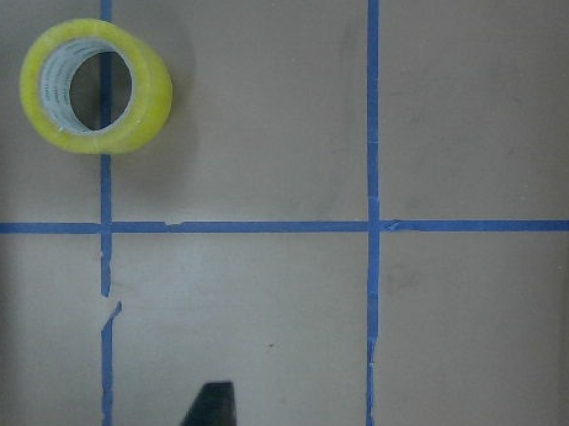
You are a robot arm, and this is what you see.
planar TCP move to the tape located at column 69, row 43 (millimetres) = left 257, then up 146
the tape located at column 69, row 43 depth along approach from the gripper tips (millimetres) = 328
